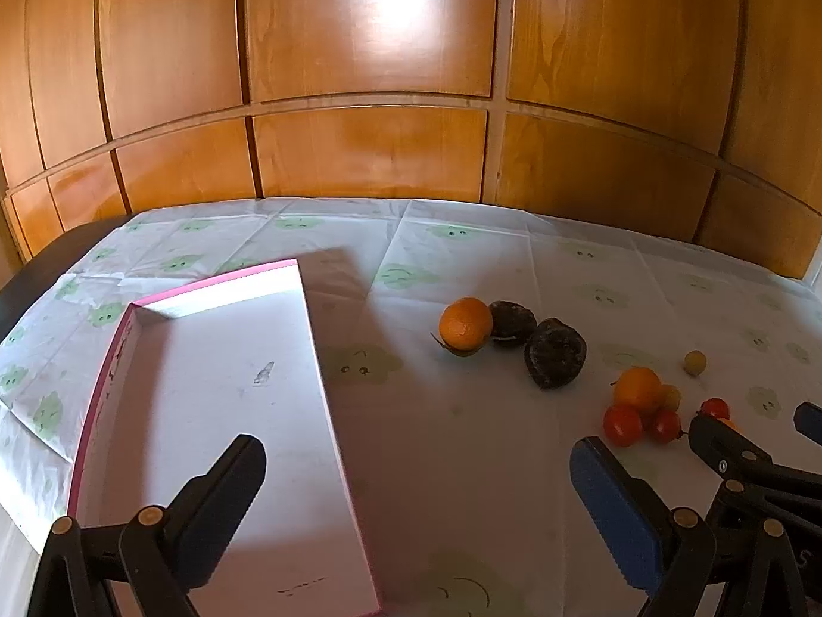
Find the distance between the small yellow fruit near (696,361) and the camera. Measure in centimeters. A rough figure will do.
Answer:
around 27 cm
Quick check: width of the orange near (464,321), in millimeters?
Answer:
around 38 mm
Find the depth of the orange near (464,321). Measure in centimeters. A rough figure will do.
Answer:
around 26 cm
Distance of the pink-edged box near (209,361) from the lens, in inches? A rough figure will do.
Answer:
around 10 in
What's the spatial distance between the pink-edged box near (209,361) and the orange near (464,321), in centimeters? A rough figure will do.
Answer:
around 21 cm
